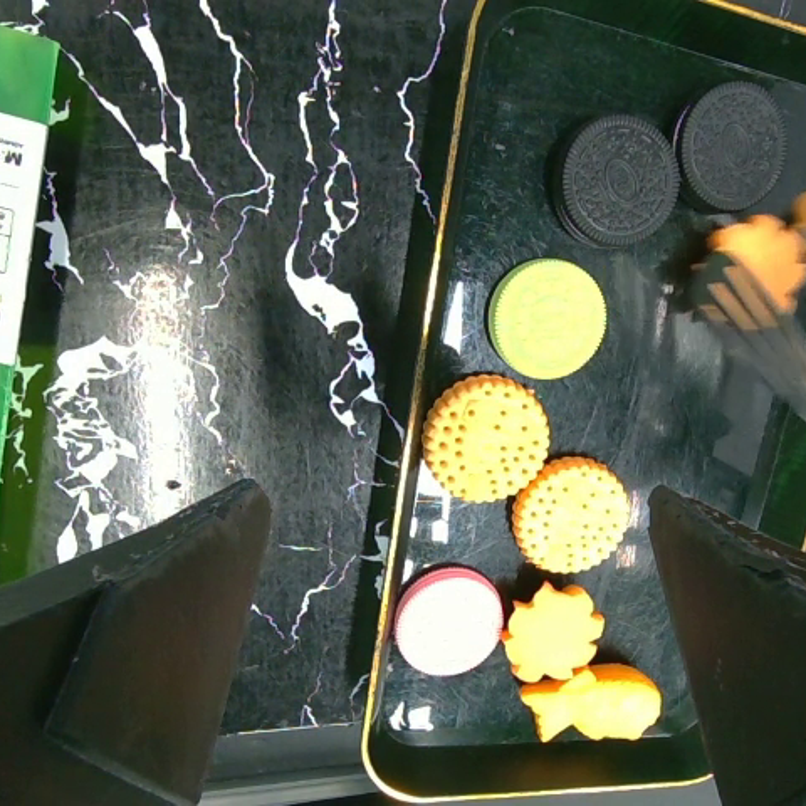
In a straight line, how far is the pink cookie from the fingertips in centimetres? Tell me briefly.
12.9 cm from the fingertips.
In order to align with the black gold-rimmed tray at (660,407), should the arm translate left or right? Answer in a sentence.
The answer is right.
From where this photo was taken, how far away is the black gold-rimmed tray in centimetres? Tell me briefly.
Depth: 27.1 cm.
